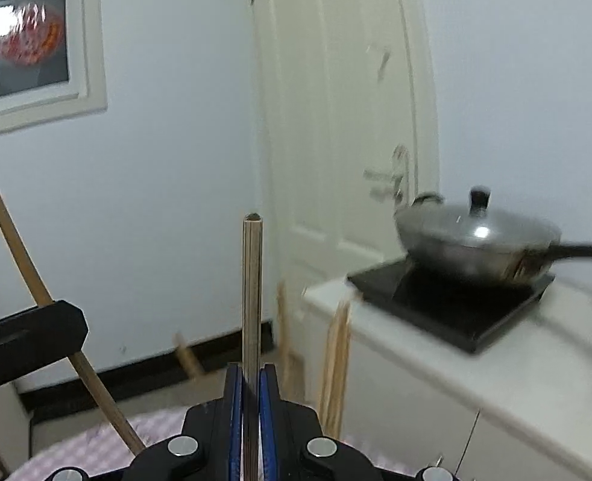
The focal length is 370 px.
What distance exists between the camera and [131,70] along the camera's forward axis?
134.8cm

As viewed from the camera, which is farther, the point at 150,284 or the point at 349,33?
the point at 150,284

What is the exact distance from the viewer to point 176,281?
163.7cm

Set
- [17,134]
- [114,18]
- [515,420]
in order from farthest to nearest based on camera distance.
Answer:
[114,18], [17,134], [515,420]

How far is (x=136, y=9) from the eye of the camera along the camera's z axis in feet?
4.237

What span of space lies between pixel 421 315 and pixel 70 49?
164.5 centimetres

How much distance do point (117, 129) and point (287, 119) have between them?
701mm

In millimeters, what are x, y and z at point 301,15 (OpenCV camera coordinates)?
(48, -850, 1227)

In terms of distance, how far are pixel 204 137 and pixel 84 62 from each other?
64.0 cm

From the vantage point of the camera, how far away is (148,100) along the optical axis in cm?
141.7

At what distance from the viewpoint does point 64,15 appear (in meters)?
1.191

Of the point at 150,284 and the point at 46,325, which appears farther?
the point at 150,284

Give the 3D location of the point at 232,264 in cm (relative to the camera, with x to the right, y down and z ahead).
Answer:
(-30.4, 11.3, 177.5)

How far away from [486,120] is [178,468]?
921 mm

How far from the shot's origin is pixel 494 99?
73.8 centimetres

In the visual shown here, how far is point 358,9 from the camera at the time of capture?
1.000 metres

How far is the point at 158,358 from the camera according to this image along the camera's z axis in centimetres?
163.6
